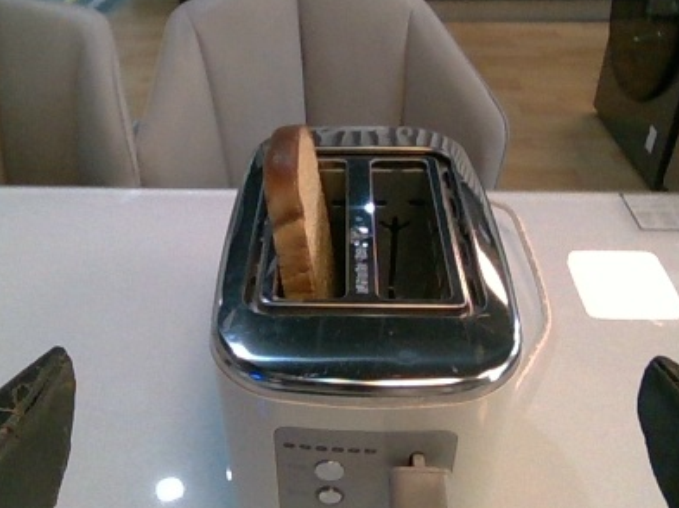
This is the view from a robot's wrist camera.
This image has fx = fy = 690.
Between the bread near (x=299, y=215) and the toaster near (x=368, y=406), the one lying at greater depth is the bread.
The spot at (x=111, y=123) appears at a camera distance of 825 mm.
The spot at (x=482, y=102) is at a depth of 924 mm.
